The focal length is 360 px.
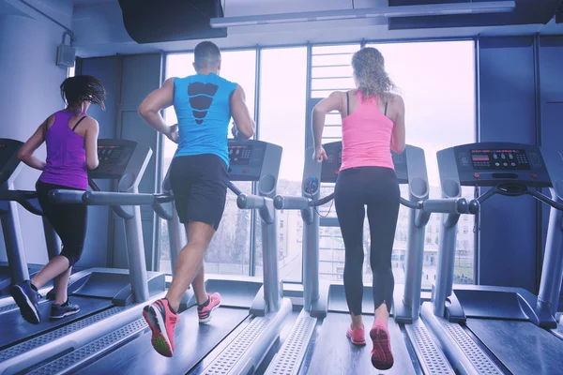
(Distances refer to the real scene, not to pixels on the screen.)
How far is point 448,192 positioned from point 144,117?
2.10 metres

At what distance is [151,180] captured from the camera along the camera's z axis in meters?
4.50

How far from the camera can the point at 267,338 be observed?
2.32 m

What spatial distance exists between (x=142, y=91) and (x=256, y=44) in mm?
1576

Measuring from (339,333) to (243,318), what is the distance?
72 centimetres

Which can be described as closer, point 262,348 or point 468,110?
point 262,348

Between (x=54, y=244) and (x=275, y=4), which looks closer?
(x=54, y=244)

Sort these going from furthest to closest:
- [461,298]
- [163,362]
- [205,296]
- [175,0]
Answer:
1. [175,0]
2. [461,298]
3. [205,296]
4. [163,362]

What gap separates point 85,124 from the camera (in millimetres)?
2391

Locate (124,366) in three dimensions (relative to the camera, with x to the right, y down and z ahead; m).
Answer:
(-0.81, 0.92, 1.88)

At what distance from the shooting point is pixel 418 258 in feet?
9.00

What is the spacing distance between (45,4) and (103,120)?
143cm

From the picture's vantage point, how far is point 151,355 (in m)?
2.02

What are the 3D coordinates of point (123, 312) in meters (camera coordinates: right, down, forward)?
(-1.14, 0.90, 2.63)

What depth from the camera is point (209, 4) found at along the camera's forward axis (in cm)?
363

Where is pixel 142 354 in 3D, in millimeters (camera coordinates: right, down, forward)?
(-774, 931, 2023)

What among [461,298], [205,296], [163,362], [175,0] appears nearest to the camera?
[163,362]

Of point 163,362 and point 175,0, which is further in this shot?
point 175,0

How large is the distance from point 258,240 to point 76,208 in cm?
212

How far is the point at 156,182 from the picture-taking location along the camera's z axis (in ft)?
14.8

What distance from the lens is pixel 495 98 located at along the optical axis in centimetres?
389

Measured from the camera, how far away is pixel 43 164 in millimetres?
2514

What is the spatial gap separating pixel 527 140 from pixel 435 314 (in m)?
2.27
